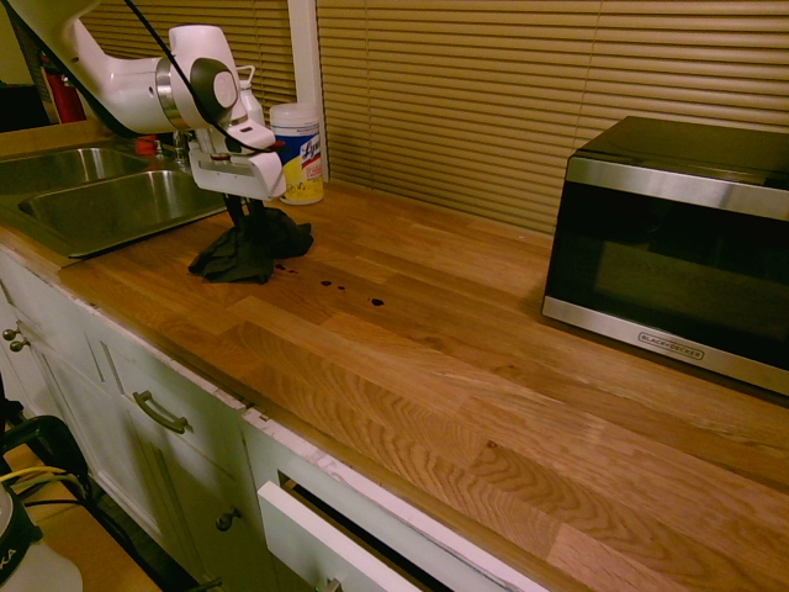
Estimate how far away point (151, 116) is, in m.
0.65
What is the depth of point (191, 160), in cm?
84.4
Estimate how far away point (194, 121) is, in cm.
65.7
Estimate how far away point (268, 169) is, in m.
0.76
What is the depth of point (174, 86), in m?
0.62
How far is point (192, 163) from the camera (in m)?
0.85
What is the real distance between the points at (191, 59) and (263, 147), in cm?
15.5
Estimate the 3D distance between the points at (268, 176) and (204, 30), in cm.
21.3
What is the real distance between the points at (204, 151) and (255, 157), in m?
0.09
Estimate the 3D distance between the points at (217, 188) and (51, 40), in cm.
33.2
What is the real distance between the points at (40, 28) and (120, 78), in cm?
12.0
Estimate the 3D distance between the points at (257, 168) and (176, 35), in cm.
20.1
